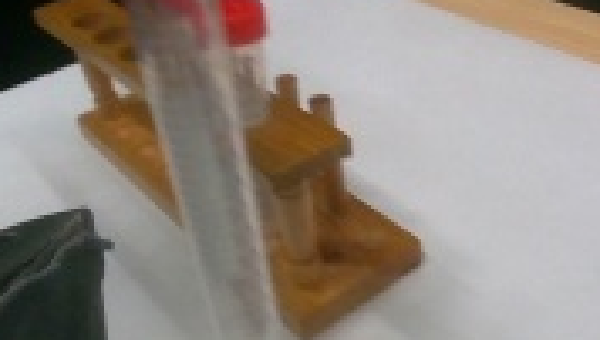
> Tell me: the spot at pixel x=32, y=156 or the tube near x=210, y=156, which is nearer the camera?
the tube near x=210, y=156
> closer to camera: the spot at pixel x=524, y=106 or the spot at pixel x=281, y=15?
the spot at pixel x=524, y=106
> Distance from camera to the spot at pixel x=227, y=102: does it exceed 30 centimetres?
no
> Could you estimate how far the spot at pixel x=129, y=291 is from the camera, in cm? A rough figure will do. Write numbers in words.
thirty-five centimetres
